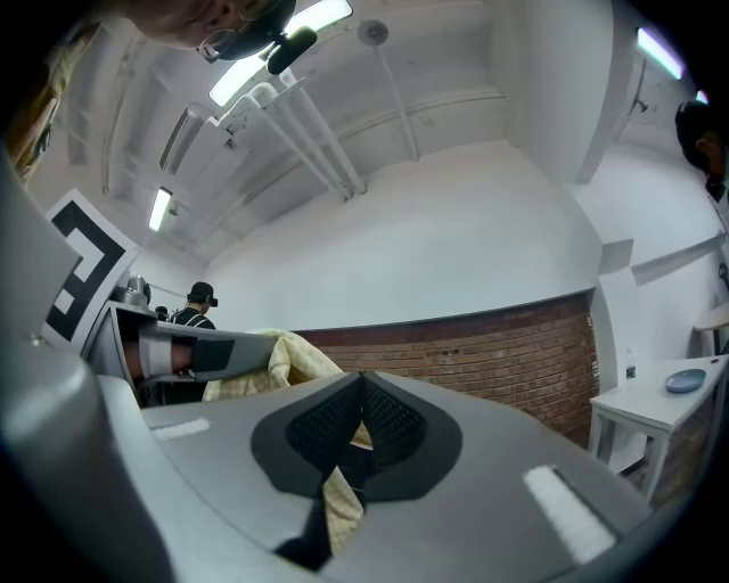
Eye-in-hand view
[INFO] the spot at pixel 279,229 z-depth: 2166mm.
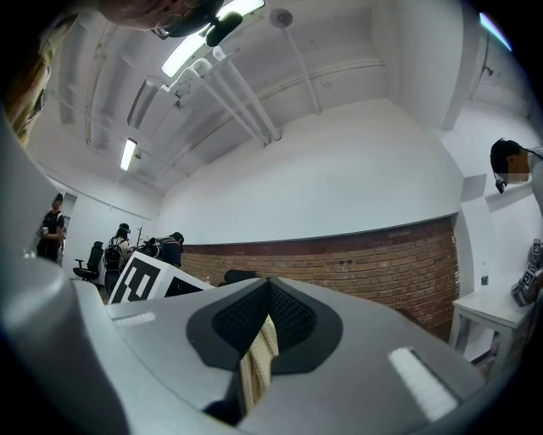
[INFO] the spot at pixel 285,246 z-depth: 1278mm.
